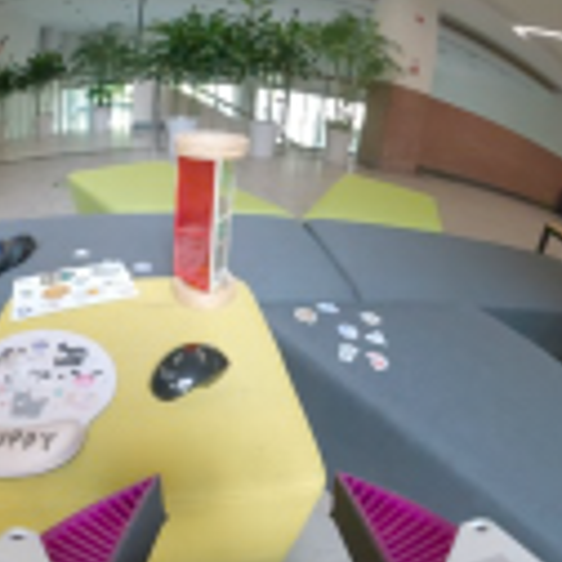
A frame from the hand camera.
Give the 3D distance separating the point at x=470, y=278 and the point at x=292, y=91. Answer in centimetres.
424.7 cm
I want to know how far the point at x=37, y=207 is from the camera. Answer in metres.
2.223 m
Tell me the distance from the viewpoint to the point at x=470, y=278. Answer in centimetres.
98.0 cm
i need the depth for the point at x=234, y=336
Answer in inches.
20.9 in
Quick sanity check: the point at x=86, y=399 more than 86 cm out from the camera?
No
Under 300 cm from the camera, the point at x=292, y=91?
No
